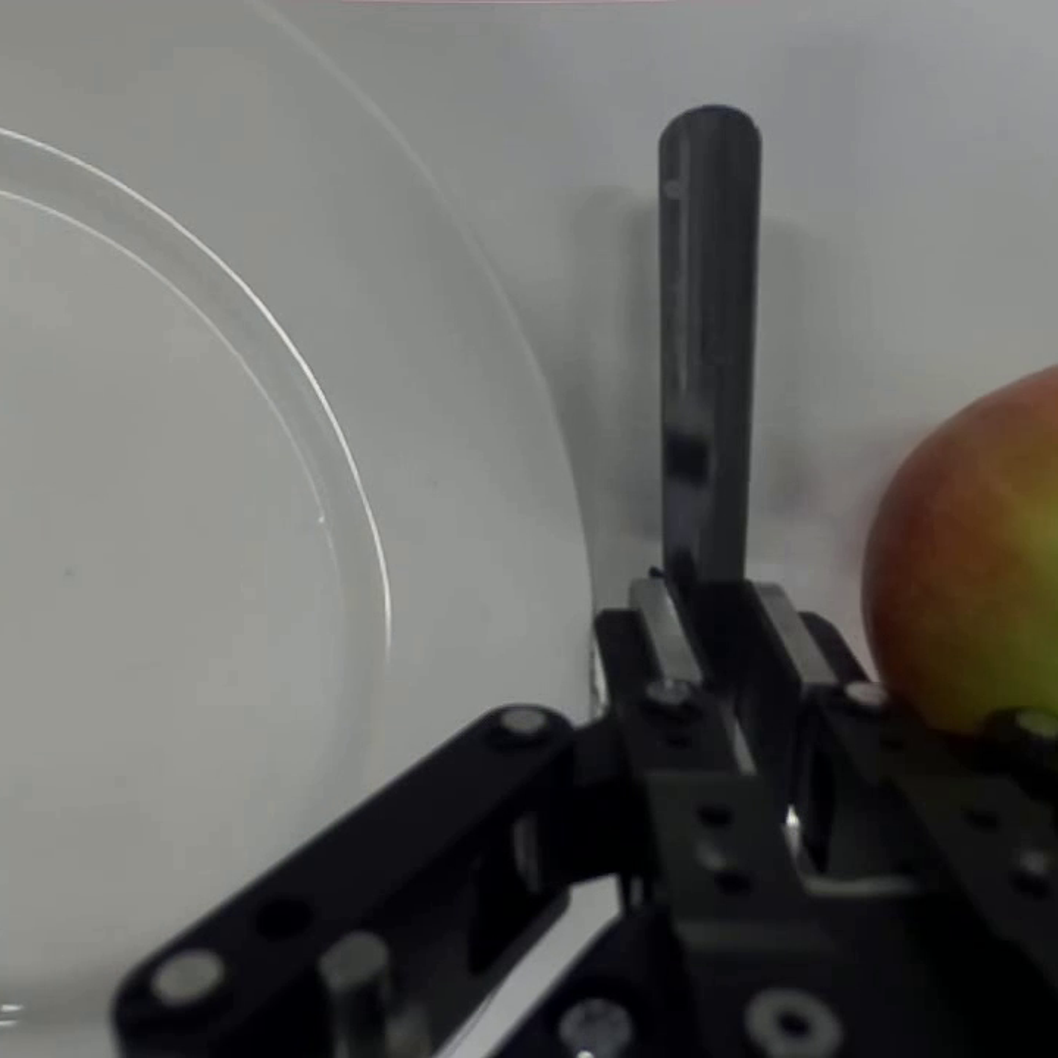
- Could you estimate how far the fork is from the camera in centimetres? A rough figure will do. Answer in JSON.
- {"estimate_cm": 16}
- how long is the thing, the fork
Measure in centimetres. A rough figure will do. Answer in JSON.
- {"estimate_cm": 8}
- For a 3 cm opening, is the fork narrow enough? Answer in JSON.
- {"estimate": true}
